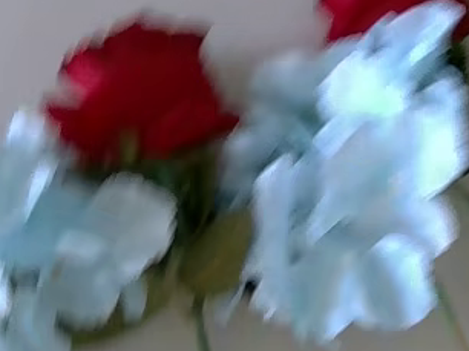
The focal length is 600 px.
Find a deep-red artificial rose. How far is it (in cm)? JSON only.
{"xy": [157, 89], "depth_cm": 25.9}
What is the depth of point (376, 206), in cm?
23.3
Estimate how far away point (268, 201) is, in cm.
22.6
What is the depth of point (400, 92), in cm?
23.6
